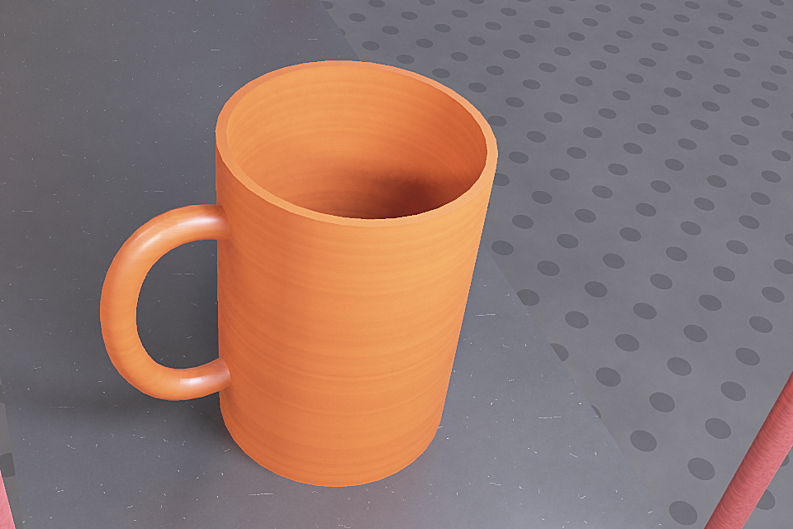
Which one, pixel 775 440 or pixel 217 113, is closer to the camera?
pixel 775 440

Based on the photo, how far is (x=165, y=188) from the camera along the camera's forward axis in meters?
0.431

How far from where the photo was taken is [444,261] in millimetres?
274

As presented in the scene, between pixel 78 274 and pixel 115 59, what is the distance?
15.7 centimetres

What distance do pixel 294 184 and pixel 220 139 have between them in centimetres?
6.2

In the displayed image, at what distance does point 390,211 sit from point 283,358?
0.077 m

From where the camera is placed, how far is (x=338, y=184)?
1.114 feet

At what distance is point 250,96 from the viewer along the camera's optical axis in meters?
0.294

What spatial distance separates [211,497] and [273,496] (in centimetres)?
2.0

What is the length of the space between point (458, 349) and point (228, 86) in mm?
198

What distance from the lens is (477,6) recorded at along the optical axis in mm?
1203

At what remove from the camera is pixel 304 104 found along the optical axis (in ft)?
1.028

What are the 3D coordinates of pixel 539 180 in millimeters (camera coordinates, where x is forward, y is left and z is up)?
(956, -137, 80)

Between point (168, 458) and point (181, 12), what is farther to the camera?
point (181, 12)

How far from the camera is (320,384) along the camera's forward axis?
0.964 feet

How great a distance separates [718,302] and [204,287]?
22.93 inches

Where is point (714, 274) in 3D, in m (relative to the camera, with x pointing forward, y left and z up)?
(0.881, -0.281, -0.009)

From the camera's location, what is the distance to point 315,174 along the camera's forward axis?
0.334 metres

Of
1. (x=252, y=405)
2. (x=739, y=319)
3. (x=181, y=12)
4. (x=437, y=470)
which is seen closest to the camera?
(x=252, y=405)

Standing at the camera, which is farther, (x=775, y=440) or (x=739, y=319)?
(x=739, y=319)

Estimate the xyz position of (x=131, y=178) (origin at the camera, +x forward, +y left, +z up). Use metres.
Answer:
(0.434, 0.115, 0.037)

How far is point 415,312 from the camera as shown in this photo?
280mm

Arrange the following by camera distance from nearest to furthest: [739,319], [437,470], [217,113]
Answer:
[437,470]
[217,113]
[739,319]
